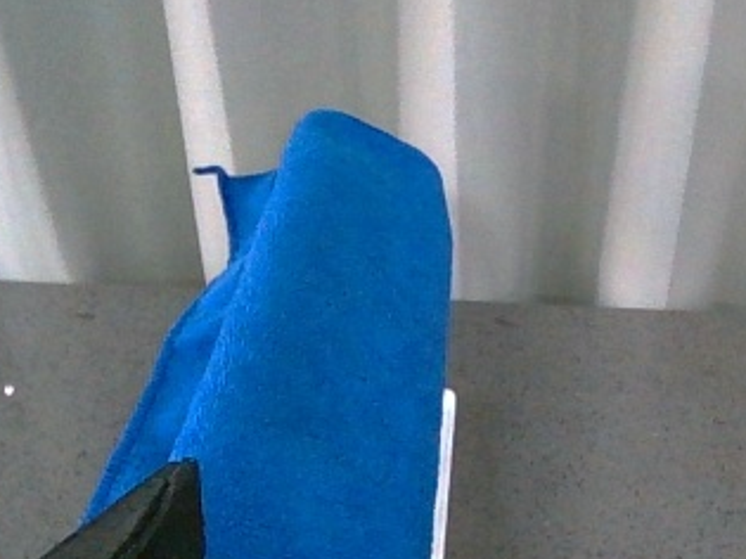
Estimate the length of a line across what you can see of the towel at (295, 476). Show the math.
Real size ≈ 11.3 cm
Edge pixels: (109, 462), (447, 488)
Size in pixels = √((447 - 109)² + (488 - 462)²) = 339 px
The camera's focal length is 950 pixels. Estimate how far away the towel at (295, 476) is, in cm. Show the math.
Depth = focal length · real size / size in pixels = 950 · 11.3 / 339 = 31.7 cm
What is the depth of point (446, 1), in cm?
55.2
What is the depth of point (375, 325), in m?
0.377
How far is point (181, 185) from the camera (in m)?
0.669
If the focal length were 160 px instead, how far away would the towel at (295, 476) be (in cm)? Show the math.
Depth = focal length · real size / size in pixels = 160 · 11.3 / 339 = 5.3 cm
